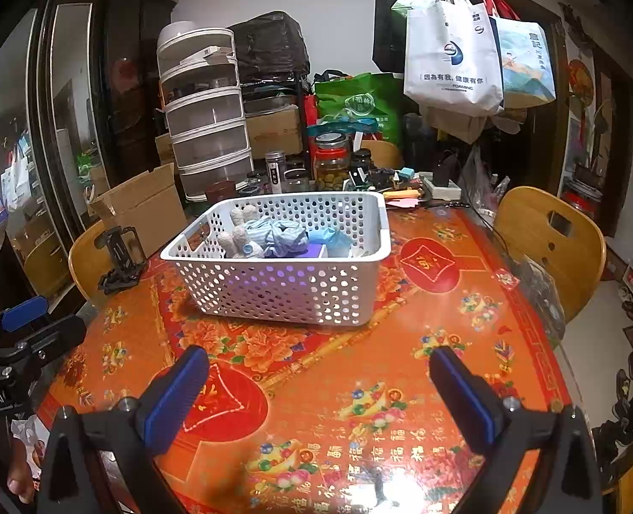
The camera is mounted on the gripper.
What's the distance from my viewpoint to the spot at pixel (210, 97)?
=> about 57.0 cm
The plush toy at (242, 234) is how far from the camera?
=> about 30.8 cm
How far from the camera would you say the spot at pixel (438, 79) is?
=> about 55.8 cm
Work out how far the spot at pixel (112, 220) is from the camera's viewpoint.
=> about 48.6 cm
